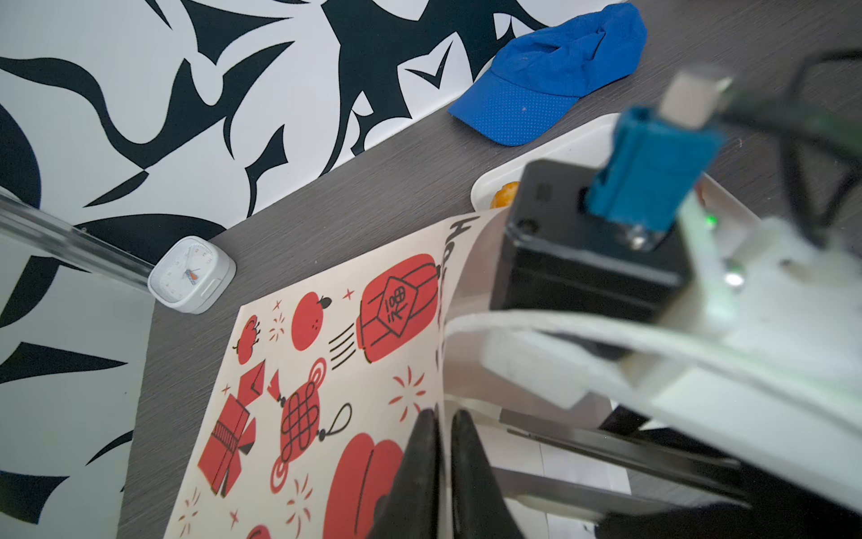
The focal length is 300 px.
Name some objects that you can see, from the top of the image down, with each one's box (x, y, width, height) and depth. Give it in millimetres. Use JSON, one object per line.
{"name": "blue baseball cap", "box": [449, 3, 198, 143], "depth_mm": 405}
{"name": "white alarm clock", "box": [148, 236, 88, 78], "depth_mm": 420}

